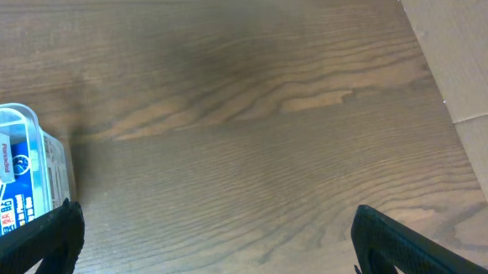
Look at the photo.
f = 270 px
Input: Do I correct left or right to get aligned with the container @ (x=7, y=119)? Answer in a sentence.
Output: The container lies to the gripper's left.
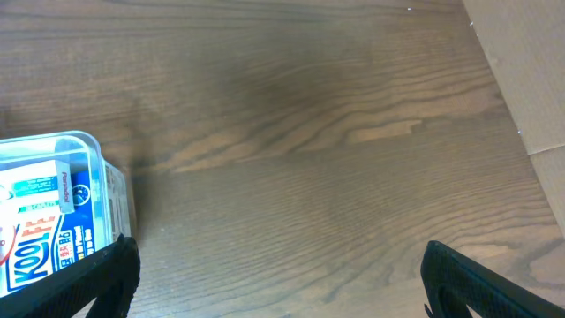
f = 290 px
Input: Do I correct left or right to get aligned with the container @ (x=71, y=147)? Answer in a sentence.
Output: The container lies to the gripper's left.
